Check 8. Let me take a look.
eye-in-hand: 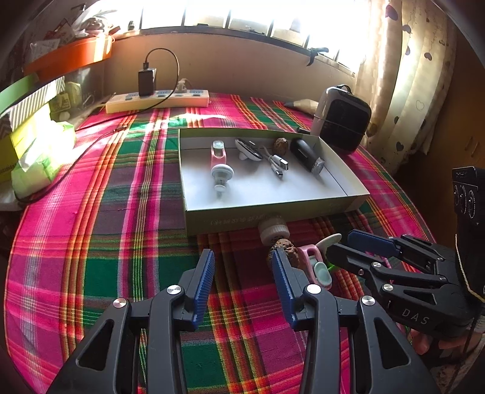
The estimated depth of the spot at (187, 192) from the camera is 0.196 m.
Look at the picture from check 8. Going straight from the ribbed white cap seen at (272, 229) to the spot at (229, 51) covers 0.569 m.
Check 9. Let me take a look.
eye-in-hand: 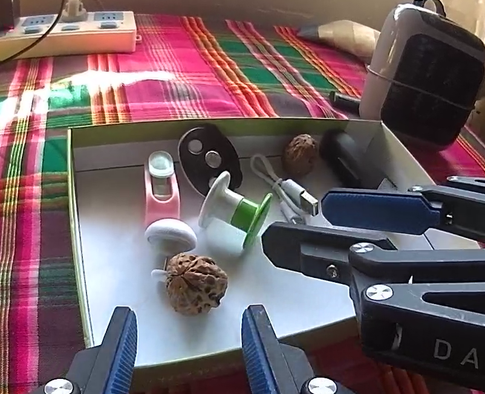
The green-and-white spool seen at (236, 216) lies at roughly 0.197 m from the camera.
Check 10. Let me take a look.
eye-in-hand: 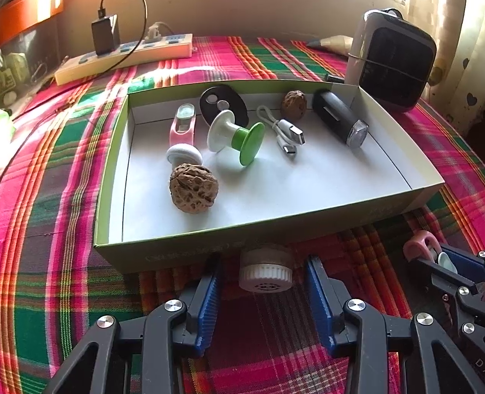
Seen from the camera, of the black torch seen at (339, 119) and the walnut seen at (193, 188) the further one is the black torch.
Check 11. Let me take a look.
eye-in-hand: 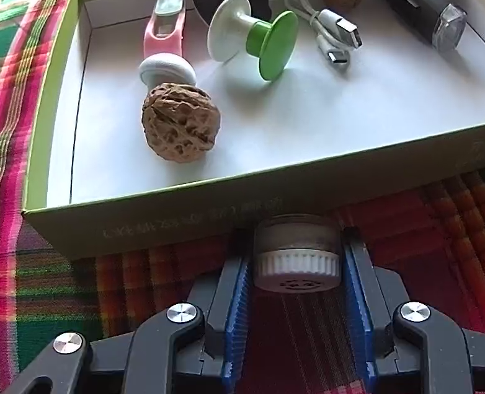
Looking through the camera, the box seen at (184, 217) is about 0.116 m away.
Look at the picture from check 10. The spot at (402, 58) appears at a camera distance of 0.199 m.
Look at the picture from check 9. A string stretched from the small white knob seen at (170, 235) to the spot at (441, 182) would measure 0.273 m.
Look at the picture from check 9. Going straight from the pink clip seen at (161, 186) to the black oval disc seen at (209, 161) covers 0.032 m.
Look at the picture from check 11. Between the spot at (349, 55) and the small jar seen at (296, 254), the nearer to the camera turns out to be the small jar seen at (296, 254).
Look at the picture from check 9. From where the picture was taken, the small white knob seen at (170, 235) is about 0.174 m away.
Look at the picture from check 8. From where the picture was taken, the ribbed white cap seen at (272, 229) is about 0.158 m away.
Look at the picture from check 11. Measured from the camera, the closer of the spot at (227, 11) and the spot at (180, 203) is the spot at (180, 203).
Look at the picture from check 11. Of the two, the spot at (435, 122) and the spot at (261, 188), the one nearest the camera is the spot at (261, 188).
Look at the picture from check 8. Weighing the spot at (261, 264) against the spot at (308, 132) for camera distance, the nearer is the spot at (261, 264).
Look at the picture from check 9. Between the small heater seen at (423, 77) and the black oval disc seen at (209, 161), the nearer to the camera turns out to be the black oval disc.
